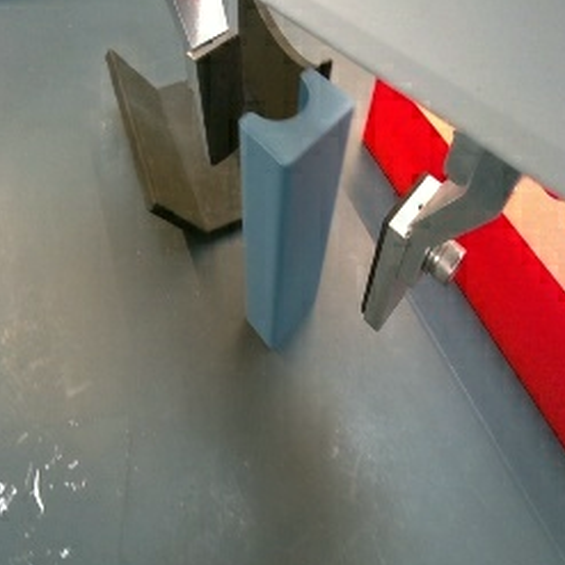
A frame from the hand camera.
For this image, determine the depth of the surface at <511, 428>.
7 inches
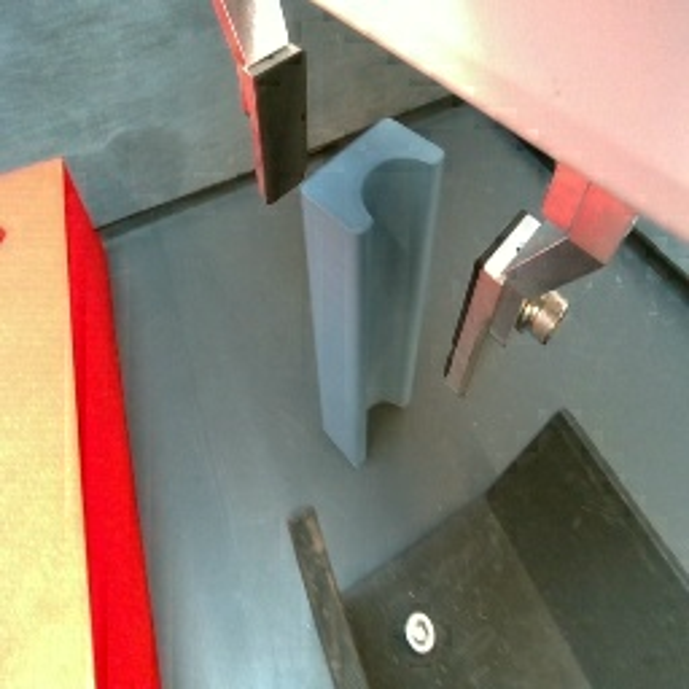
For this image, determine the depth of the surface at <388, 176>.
5 inches
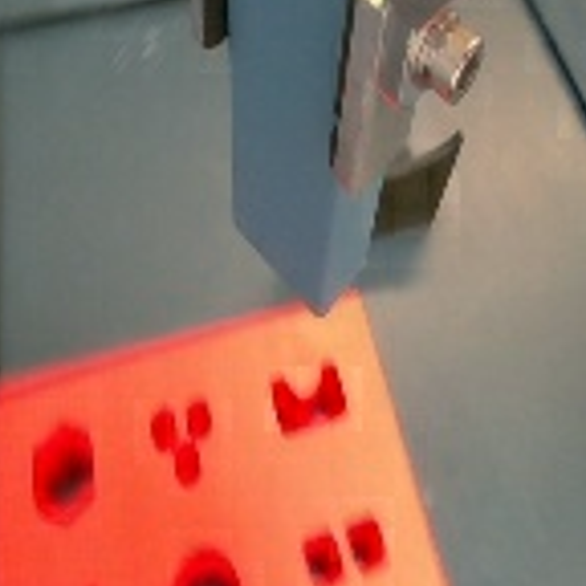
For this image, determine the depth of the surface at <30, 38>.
21 inches
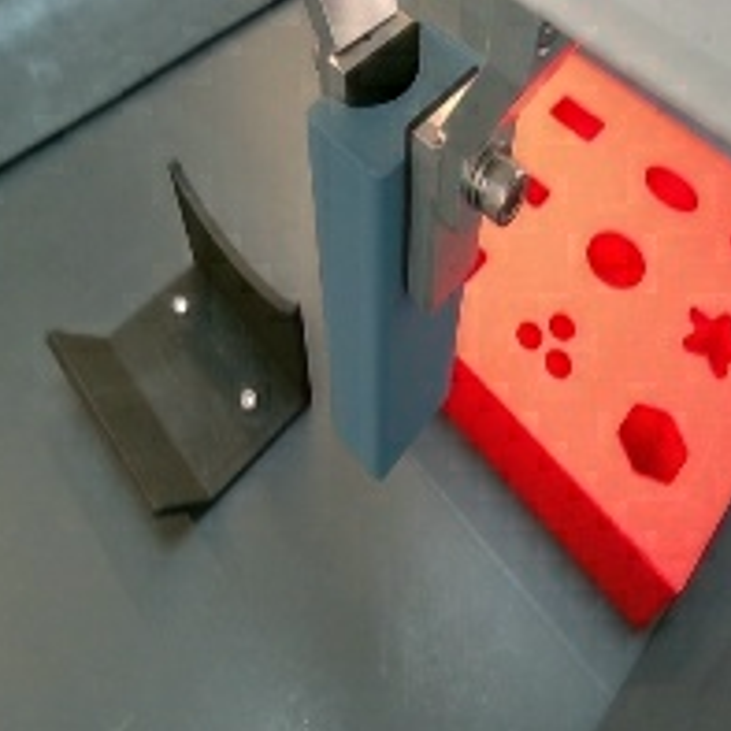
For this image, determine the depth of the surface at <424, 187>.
5 inches
